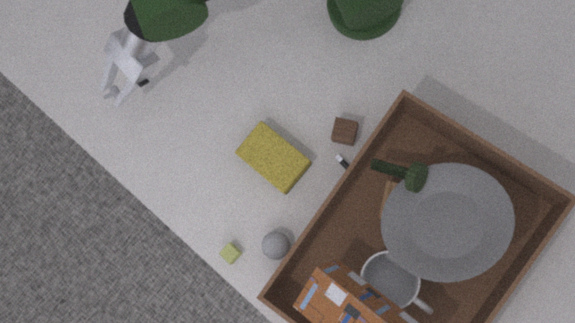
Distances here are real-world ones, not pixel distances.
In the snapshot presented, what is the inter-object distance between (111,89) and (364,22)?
445 mm

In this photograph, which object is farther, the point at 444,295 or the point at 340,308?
the point at 444,295

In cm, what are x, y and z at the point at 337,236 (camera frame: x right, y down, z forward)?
(8.5, 12.8, 115.8)

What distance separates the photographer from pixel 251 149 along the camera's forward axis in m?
1.166

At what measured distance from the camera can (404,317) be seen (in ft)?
3.219

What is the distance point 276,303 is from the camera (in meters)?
1.069

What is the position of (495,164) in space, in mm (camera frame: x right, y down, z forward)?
(334, 5, 1103)

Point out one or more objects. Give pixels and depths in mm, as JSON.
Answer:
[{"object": "block", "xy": [345, 131], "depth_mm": 1145}, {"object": "cube", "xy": [230, 252], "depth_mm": 1156}, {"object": "box", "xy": [362, 320], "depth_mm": 955}, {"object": "mug", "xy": [393, 281], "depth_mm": 1129}]

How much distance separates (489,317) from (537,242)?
5.41 inches

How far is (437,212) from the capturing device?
105.2 cm

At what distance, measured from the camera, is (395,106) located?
1.055 m

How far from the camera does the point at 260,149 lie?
3.816 feet

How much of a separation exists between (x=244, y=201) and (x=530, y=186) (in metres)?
0.476

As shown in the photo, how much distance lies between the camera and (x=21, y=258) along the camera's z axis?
2229 millimetres

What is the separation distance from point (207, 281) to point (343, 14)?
4.070 feet

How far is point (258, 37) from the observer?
123.2 centimetres
